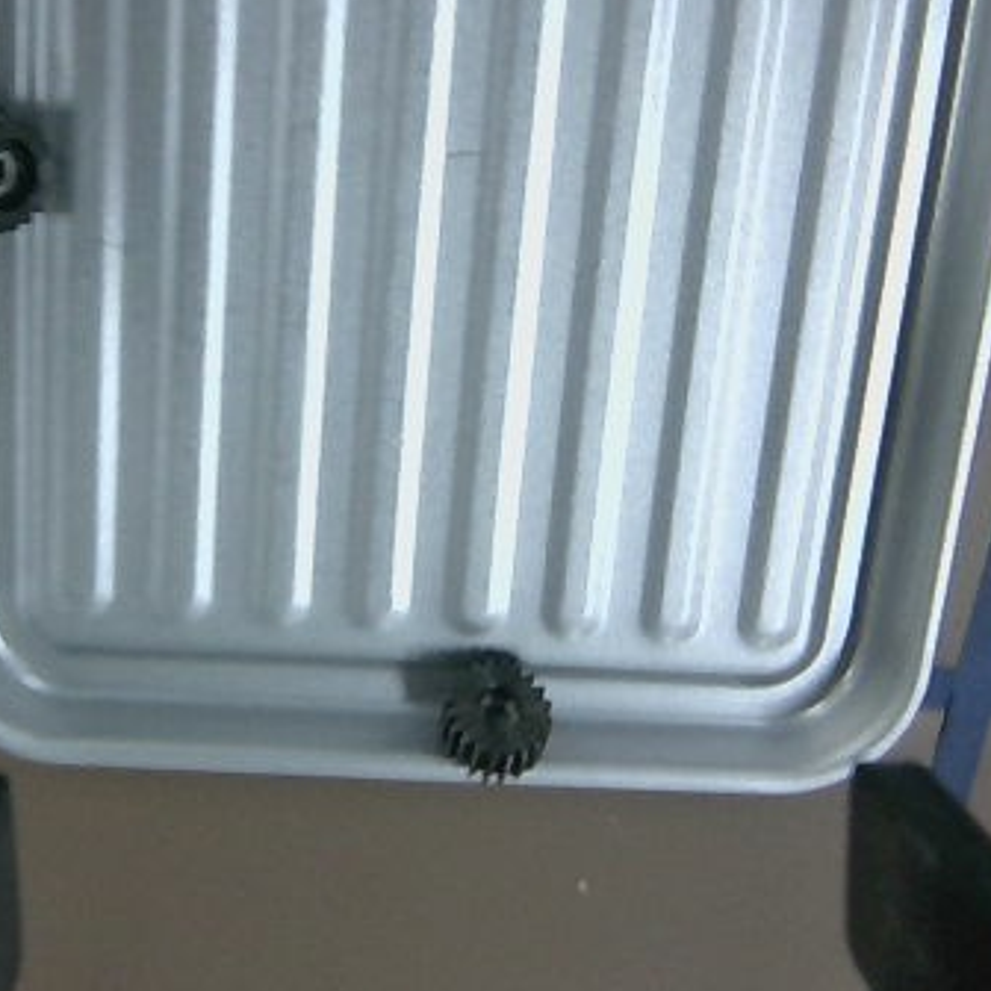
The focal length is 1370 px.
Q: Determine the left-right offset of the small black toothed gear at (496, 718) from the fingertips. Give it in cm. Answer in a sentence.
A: The left/right displacement of the small black toothed gear at (496, 718) relative to the tool tip is 2.3cm to the right.
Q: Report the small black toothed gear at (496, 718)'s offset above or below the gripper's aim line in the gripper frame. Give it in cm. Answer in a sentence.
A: For the arm to point straight at the small black toothed gear at (496, 718), its up/down shift in the gripper frame is 3.8cm down.
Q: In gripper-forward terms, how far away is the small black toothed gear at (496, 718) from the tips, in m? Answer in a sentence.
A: The approach-axis offset between the TCP and the small black toothed gear at (496, 718) is 0.113m.
